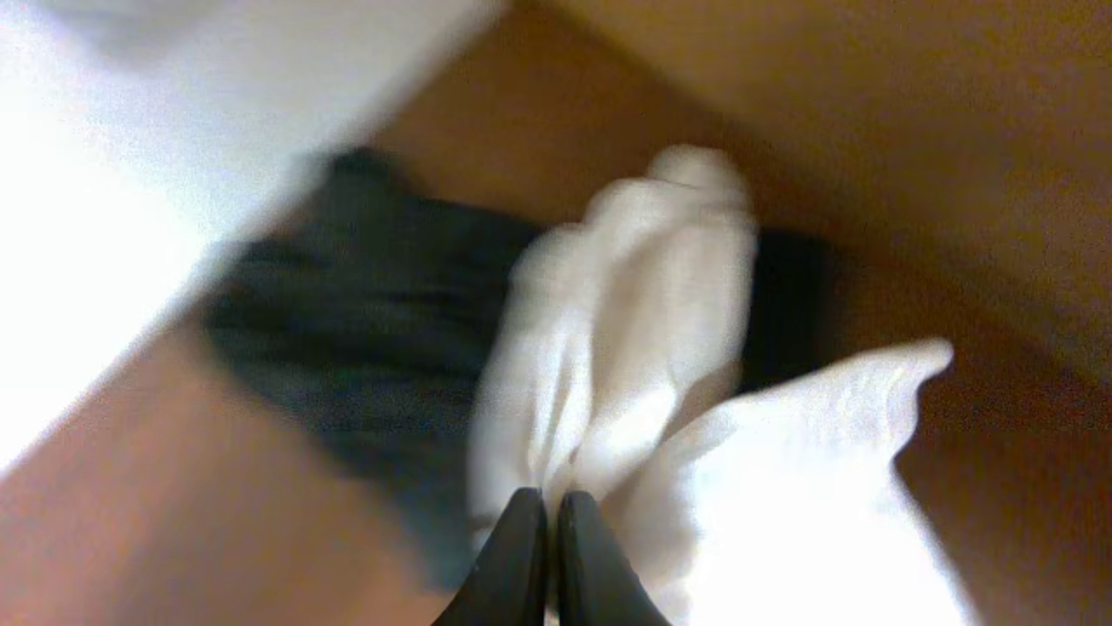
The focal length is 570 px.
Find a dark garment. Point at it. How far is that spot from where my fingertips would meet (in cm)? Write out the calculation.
Where the fingertips would meet: pixel (549, 518), depth ≈ 9.5 cm
Dark garment: pixel (353, 315), depth ≈ 33.8 cm
Forward = object depth − fingertip depth = 33.8 − 9.5 = 24.3 cm
Right of the fingertips ≈ -11.8 cm
Down from the fingertips ≈ -3.2 cm
Total distance = √(forward² + right² + down²) = √(24.3² + (-11.8)² + (-3.2)²) = 27.2 cm
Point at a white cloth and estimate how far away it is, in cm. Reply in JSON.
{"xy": [770, 527], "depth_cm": 22.4}
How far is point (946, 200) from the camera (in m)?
0.23
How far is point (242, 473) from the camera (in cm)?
34.8
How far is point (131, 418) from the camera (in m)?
0.40
